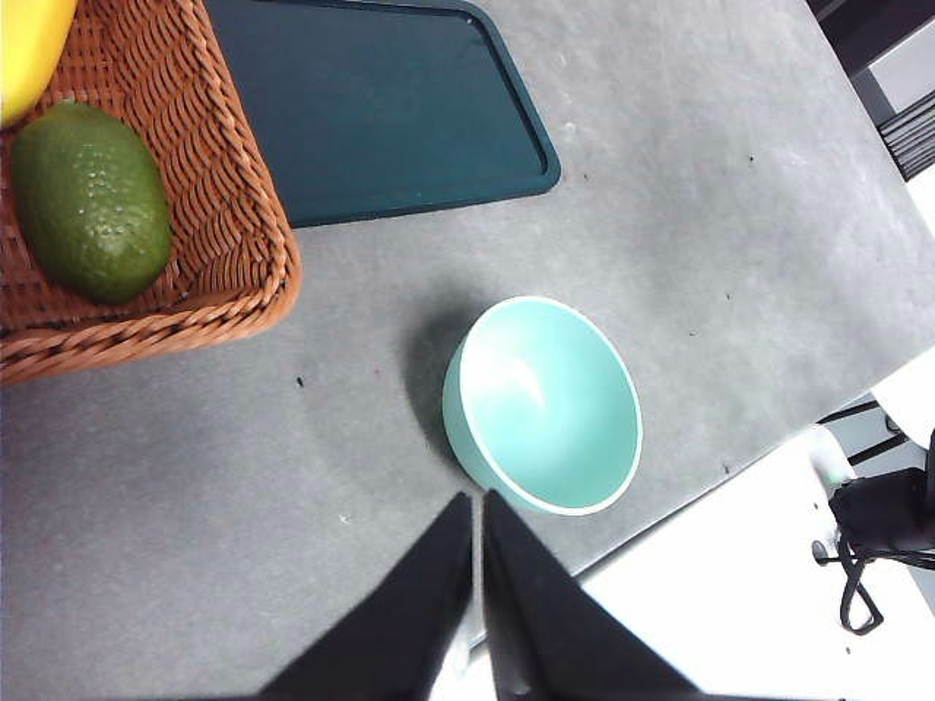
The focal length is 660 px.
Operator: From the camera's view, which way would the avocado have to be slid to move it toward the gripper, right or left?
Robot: right
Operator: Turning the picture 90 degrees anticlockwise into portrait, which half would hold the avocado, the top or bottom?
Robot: bottom
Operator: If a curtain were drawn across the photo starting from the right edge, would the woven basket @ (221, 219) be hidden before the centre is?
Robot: no
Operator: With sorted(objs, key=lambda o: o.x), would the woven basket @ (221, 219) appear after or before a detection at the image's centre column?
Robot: before
